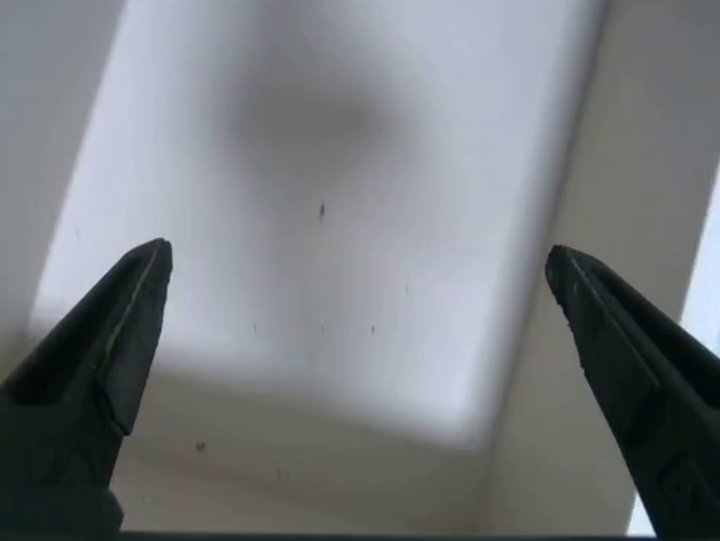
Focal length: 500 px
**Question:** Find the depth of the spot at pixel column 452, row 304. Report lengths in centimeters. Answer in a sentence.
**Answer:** From where the picture was taken, the spot at pixel column 452, row 304 is about 35.2 centimeters away.

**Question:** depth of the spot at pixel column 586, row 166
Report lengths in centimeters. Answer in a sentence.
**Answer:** Relative to the camera, the spot at pixel column 586, row 166 sits at a depth of 32.9 centimeters.

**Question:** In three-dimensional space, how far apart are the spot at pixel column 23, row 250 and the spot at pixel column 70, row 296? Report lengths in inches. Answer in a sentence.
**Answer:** The direct distance between the spot at pixel column 23, row 250 and the spot at pixel column 70, row 296 works out to 1.7 inches.

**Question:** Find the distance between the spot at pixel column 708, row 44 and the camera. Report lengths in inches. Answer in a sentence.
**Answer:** The distance from the camera to the spot at pixel column 708, row 44 is 9.8 inches.

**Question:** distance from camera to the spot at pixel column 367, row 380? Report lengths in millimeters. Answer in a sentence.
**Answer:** The distance from the camera to the spot at pixel column 367, row 380 is 341 millimeters.

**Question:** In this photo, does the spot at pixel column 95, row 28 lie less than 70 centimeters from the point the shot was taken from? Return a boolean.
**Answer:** true

